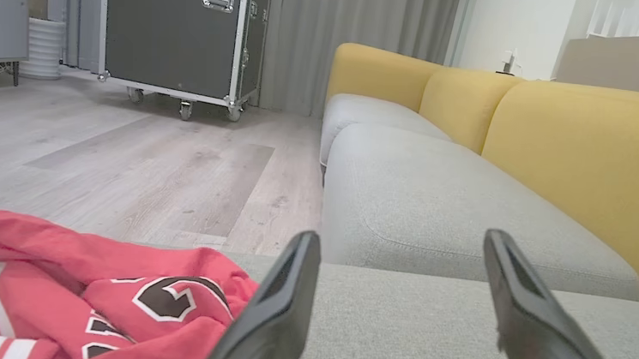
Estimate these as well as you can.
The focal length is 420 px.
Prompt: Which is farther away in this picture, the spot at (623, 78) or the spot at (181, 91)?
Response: spot at (181, 91)

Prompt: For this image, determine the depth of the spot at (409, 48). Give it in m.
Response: 3.58

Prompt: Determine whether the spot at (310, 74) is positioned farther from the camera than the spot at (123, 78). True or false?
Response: True.

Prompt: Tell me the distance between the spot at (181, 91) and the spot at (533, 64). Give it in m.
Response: 1.92

